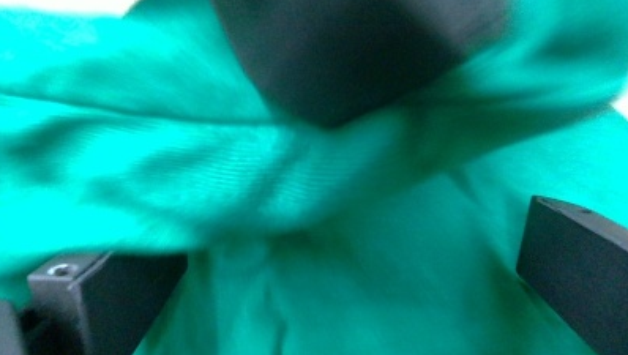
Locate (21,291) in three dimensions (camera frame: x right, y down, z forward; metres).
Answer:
(-0.072, 0.028, 0.084)

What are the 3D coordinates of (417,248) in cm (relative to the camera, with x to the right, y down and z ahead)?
(3.2, 2.2, 10.6)

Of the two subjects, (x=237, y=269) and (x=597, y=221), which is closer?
(x=597, y=221)

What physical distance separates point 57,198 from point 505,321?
124 mm

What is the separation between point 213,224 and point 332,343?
4.5 centimetres

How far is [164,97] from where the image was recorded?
98 millimetres

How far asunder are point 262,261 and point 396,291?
4.1 centimetres

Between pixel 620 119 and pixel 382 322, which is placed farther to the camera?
pixel 620 119

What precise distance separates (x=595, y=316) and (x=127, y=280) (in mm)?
98

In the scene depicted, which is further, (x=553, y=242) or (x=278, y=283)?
(x=278, y=283)

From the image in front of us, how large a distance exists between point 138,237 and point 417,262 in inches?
3.03

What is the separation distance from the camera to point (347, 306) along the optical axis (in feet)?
0.318

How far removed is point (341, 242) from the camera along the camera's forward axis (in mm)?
108

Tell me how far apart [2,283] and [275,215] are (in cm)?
6.8

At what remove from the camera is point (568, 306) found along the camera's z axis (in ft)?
0.249

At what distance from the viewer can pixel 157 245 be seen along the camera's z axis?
0.083 meters

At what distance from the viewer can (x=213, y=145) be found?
0.306 ft

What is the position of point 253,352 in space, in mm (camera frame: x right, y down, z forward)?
(-16, 47, 91)

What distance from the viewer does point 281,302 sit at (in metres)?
0.098

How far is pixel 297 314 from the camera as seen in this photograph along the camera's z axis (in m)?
0.096

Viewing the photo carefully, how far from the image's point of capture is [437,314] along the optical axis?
94 millimetres
